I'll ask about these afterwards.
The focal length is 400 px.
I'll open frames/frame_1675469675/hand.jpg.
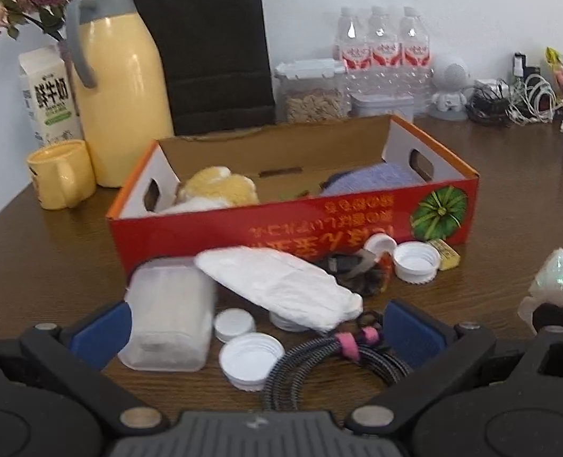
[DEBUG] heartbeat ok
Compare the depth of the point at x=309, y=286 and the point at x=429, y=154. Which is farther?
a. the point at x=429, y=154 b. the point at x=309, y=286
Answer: a
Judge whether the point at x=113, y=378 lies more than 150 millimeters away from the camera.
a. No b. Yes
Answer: b
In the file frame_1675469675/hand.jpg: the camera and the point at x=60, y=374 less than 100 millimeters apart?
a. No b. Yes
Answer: b
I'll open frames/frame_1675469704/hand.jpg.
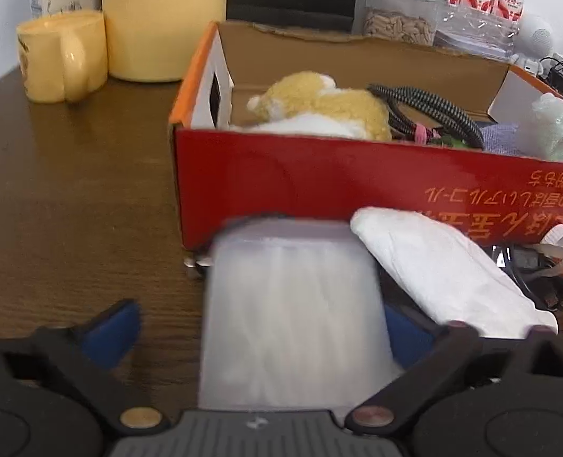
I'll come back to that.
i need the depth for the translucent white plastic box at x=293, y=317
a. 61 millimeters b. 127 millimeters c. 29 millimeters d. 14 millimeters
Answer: b
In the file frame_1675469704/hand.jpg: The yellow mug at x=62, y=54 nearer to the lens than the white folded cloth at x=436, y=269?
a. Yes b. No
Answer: b
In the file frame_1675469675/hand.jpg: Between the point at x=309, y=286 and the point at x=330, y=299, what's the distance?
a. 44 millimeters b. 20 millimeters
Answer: b
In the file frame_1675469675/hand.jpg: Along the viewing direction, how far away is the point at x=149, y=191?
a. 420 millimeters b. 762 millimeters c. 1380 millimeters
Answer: a
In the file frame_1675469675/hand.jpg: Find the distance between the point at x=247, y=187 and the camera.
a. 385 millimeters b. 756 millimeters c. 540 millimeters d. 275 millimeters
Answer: a
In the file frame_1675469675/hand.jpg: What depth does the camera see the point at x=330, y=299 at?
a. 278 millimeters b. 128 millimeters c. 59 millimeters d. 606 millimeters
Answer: a
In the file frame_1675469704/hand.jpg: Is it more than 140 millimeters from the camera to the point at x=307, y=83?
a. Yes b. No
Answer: a
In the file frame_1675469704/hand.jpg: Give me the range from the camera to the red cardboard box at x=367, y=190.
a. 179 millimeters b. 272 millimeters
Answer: a
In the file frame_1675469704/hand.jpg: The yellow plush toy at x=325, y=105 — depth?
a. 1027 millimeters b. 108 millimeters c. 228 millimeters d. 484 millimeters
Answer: c
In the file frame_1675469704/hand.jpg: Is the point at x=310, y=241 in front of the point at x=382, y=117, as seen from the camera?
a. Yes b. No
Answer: a
